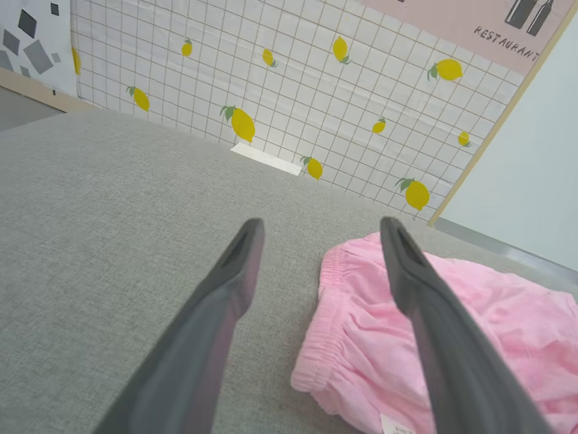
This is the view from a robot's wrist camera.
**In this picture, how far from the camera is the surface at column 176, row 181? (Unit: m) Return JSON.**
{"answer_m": 0.327}

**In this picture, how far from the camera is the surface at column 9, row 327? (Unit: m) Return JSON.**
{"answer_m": 0.175}

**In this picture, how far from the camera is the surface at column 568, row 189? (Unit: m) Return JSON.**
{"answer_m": 0.906}

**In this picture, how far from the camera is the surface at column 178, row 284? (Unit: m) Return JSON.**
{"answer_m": 0.224}

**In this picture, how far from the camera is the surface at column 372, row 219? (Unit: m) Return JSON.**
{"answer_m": 0.389}

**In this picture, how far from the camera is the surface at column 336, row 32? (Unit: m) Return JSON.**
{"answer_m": 0.715}

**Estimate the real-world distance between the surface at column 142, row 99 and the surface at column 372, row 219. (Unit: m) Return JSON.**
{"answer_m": 0.896}

